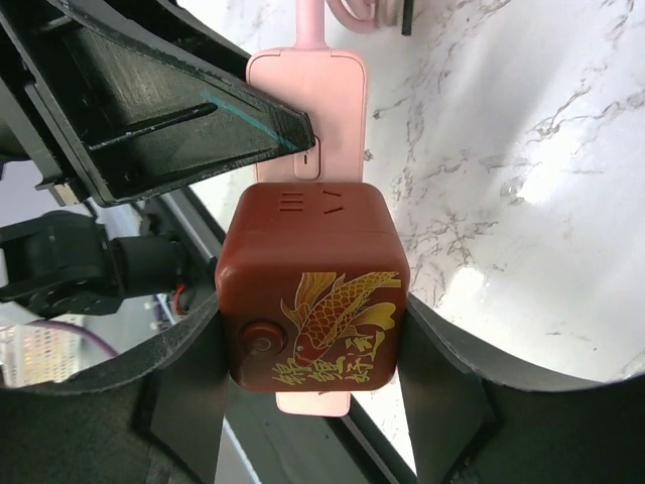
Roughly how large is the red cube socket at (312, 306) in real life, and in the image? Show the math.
Physical size ~ 7.2 cm
Edge pixels: (312, 184), (312, 390)
Size in pixels = 390 - 184 = 206 px
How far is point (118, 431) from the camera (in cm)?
6.0
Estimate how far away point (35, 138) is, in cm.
14.1
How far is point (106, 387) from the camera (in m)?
0.06
